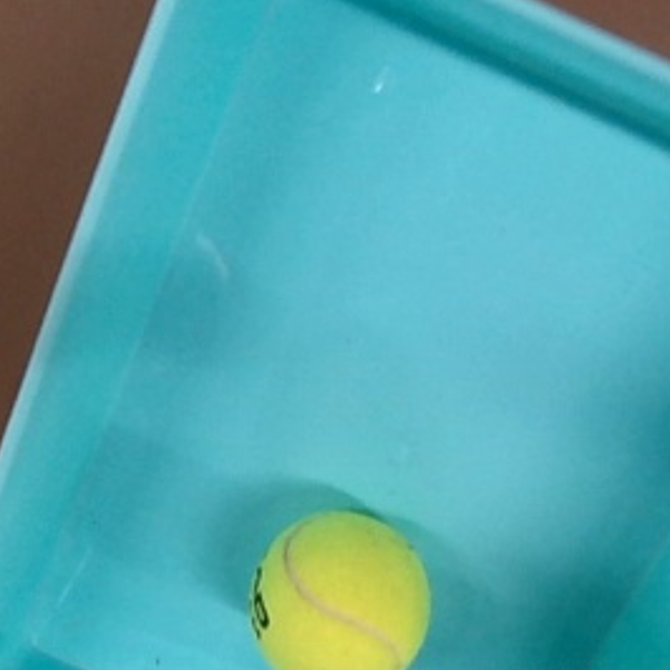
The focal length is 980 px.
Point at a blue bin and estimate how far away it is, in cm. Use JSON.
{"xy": [527, 313], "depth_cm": 35.6}
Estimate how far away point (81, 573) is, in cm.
40.3
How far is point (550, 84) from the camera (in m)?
0.326
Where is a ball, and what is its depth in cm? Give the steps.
Location: (343, 605)
Edges: (253, 605), (431, 605)
Size in the image = 431 − 253 = 178 px
Real size ≈ 6.4 cm
Distance from the camera = focal length × real size / size in the image = 980 × 6.4 / 178 = 35.2 cm
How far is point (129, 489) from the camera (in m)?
0.390
